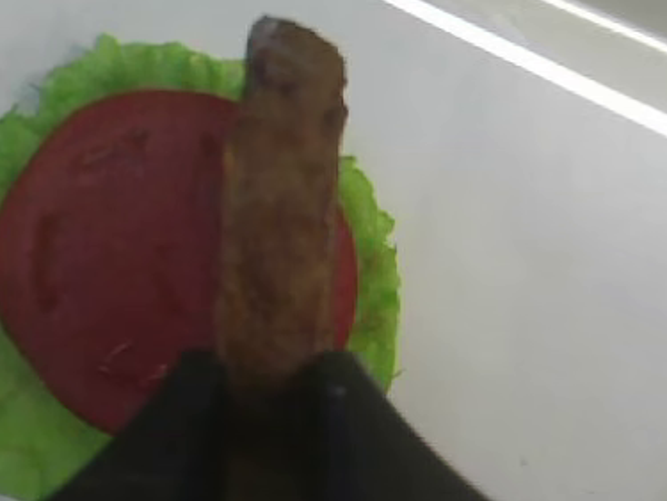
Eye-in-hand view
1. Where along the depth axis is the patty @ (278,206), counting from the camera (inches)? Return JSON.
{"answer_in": 4.3}
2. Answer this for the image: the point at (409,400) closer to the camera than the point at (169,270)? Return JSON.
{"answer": false}
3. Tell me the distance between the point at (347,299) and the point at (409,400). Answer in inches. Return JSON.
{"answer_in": 1.7}
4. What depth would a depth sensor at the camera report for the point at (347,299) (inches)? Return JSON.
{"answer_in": 8.1}
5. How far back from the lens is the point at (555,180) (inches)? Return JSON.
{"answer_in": 9.0}
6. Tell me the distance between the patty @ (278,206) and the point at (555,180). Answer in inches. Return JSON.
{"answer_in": 5.4}
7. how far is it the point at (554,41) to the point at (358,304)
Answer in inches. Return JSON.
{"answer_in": 3.3}
